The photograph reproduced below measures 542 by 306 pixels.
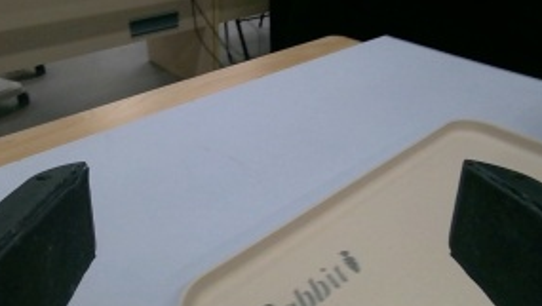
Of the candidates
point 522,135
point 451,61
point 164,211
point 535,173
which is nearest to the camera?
point 164,211

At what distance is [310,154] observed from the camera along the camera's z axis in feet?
1.32

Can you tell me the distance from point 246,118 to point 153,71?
65.91 inches

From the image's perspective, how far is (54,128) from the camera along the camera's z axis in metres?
0.45

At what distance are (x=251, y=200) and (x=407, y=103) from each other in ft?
0.86

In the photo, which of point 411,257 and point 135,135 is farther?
point 135,135

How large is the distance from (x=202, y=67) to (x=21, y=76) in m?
0.85

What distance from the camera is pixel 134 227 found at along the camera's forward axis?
0.996 feet

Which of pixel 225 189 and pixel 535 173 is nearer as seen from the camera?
pixel 225 189

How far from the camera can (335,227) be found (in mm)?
318

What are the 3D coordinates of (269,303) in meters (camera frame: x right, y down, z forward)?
(-0.002, 0.093, 0.256)

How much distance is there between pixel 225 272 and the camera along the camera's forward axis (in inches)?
10.52

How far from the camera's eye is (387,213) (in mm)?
336

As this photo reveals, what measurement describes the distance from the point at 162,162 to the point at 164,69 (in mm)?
1746

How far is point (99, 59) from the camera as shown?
82.11 inches

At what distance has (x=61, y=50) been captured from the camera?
129.0cm

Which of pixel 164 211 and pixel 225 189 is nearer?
pixel 164 211

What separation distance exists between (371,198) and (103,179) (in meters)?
0.23

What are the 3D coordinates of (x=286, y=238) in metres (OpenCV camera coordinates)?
(0.010, 0.062, 0.302)

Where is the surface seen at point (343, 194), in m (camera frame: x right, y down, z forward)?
(0.057, 0.034, 0.342)

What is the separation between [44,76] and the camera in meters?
1.89

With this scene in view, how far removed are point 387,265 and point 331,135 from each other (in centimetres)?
17.5

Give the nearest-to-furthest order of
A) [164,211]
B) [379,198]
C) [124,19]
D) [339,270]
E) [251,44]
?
[339,270]
[164,211]
[379,198]
[124,19]
[251,44]
